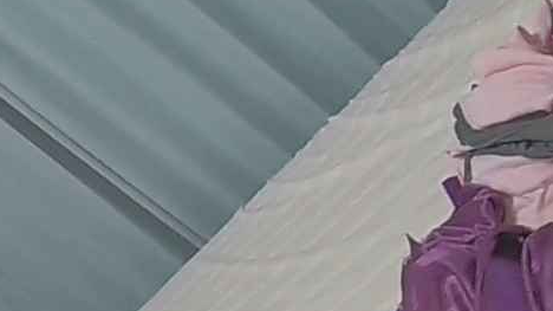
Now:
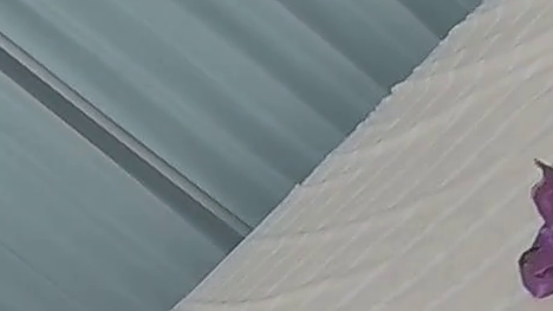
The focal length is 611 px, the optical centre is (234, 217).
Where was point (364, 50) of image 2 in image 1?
[308, 76]
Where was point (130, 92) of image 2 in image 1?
[87, 113]
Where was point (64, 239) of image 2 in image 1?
[30, 249]
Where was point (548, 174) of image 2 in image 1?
[415, 250]
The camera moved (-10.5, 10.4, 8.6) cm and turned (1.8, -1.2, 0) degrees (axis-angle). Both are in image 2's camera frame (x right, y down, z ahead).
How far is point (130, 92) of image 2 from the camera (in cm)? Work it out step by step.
In image 1: (87, 113)
Lens distortion: small
With the camera's turn undone = (87, 113) rotated by (-1.8, 1.2, 0) degrees = (101, 133)
Parallax in y = 133 - 92 = 41 px
Pixels from centre = 133 - 217 = -84 px
Depth = (focal length · move down - pixels from centre · move ahead) / parallax = (611 · 10.4 - (-84) · 8.6) / 41 = (6354.4 - (-722.4)) / 41 = 7076.8 / 41 = 172.6 cm
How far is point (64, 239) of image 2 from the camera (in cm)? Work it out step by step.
In image 1: (30, 249)
Lens distortion: too large to triangulate
Depth ≈ 201.6 cm
